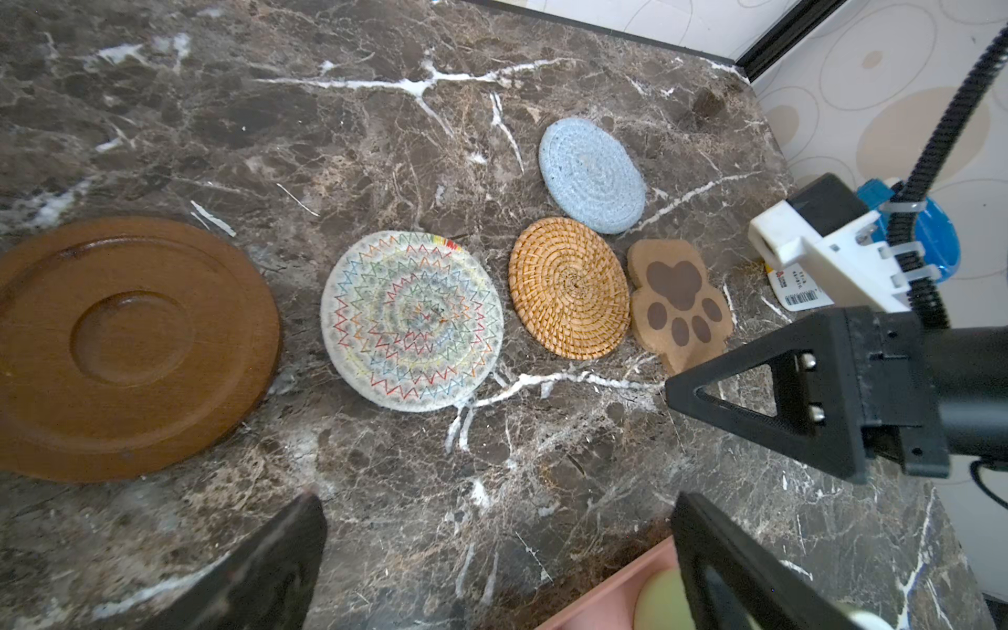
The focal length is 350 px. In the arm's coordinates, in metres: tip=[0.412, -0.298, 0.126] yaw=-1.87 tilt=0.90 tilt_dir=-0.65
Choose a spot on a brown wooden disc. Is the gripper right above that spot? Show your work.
Brown wooden disc: pixel (130, 344)
Spot straight below the gripper: (413, 488)
Offset right in the image ≈ -0.130 m
Offset up in the image ≈ 0.058 m
Image right, in the arm's axes = (cos(yaw), sin(yaw)) = (cos(-1.87), sin(-1.87)) = (-0.295, -0.956)
Image up, in the arm's axes = (-sin(yaw), cos(yaw)) = (0.956, -0.295)
Move = offset right · image right + offset up · image up = -0.130 · (-0.295, -0.956) + 0.058 · (0.956, -0.295) = (0.094, 0.107) m
New position = tip + move = (0.412, -0.298) + (0.094, 0.107) = (0.506, -0.191) m
Length of the move = √(0.094² + 0.107²) = 0.142 m
Lined up (within 0.02 m)? 0.142 ≥ 0.02, so no
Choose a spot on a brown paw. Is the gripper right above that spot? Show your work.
Brown paw: pixel (679, 300)
Spot straight below the gripper: (413, 488)
Offset right in the image ≈ 0.215 m
Offset up in the image ≈ 0.133 m
Image right, in the arm's axes = (cos(yaw), sin(yaw)) = (cos(-1.87), sin(-1.87)) = (-0.295, -0.956)
Image up, in the arm's axes = (-sin(yaw), cos(yaw)) = (0.956, -0.295)
Move = offset right · image right + offset up · image up = 0.215 · (-0.295, -0.956) + 0.133 · (0.956, -0.295) = (0.064, -0.245) m
New position = tip + move = (0.412, -0.298) + (0.064, -0.245) = (0.476, -0.543) m
Length of the move = √(0.064² + (-0.245)²) = 0.253 m
Lined up (within 0.02 m)? 0.253 ≥ 0.02, so no
